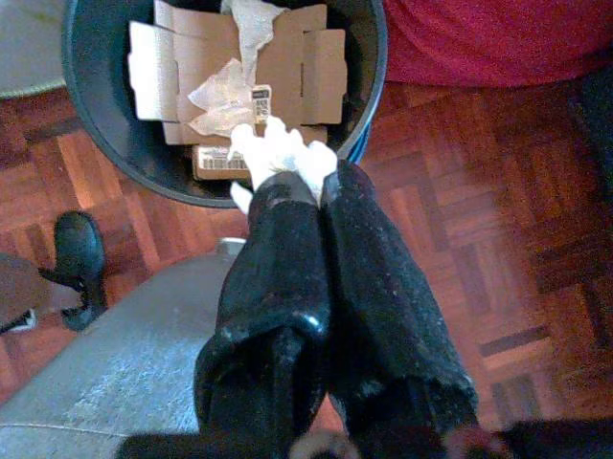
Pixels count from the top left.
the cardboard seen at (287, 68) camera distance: 44.2 cm
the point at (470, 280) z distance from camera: 67.8 cm
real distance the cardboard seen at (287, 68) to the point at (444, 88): 31.5 cm
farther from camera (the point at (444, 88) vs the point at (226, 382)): the point at (444, 88)
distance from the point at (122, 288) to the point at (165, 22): 43.4 cm
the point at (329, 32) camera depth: 41.9 cm
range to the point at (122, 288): 65.8 cm
